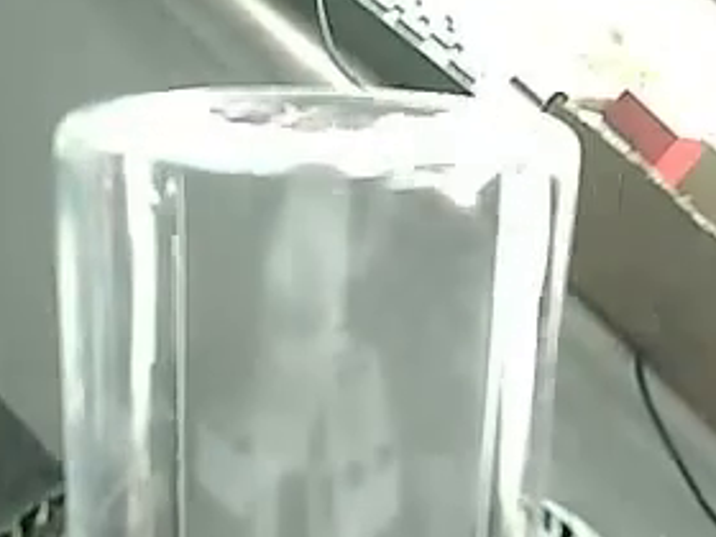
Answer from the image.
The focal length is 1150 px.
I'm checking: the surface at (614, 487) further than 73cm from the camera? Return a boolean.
false

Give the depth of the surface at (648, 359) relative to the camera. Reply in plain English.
From the viewpoint of this photo, the surface at (648, 359) is 46.8cm away.

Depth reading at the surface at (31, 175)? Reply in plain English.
As far as I can tell, the surface at (31, 175) is 58.5cm from the camera.

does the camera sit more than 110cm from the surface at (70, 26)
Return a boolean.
false

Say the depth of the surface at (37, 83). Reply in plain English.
The camera is separated from the surface at (37, 83) by 57.3cm.

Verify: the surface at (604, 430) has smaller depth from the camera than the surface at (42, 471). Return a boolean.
true

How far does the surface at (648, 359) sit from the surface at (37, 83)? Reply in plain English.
The direct distance between the surface at (37, 83) and the surface at (648, 359) works out to 32.3cm.

